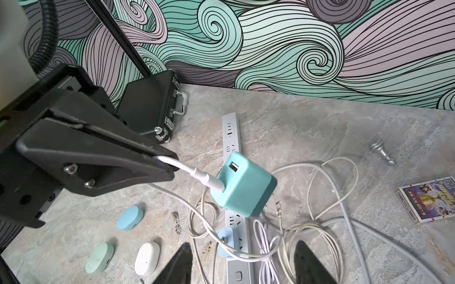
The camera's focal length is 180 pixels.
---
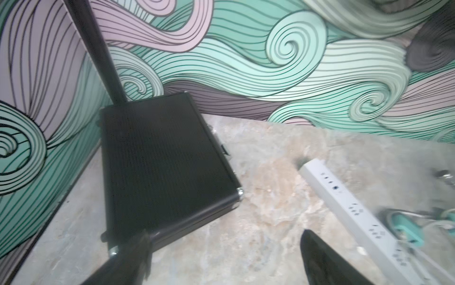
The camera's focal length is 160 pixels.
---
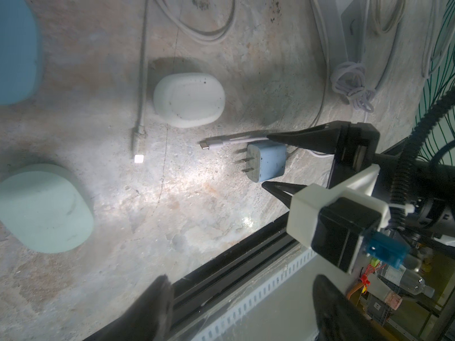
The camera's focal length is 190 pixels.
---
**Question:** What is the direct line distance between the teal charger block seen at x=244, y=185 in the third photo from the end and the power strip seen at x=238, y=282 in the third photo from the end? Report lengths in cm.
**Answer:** ~25.7 centimetres

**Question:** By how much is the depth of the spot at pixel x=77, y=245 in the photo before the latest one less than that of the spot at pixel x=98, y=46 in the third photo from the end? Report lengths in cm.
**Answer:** 43.6 centimetres

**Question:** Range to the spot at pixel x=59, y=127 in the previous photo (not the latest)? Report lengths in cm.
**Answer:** ~30.8 centimetres

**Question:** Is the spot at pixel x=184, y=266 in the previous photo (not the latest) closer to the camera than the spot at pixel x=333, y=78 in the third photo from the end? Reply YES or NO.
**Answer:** YES

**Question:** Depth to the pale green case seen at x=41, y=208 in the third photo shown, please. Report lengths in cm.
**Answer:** ~14.7 centimetres

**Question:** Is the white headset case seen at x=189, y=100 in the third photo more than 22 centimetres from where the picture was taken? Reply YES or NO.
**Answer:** NO

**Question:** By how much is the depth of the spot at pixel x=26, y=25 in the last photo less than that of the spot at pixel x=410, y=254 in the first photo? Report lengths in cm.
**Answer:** 15.4 centimetres

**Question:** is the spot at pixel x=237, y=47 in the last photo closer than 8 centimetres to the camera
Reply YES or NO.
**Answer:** NO

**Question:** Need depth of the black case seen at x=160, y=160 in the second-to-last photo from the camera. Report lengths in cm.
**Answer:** ~29.6 centimetres

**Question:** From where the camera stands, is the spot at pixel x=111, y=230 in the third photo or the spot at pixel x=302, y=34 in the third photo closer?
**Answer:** the spot at pixel x=111, y=230 in the third photo

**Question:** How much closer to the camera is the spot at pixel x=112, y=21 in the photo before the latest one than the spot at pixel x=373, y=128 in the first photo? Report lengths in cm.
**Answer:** 7.4 centimetres

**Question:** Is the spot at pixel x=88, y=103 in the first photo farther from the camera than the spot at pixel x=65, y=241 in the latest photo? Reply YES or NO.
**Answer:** NO

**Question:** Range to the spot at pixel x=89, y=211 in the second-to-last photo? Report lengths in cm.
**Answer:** ~28.6 centimetres

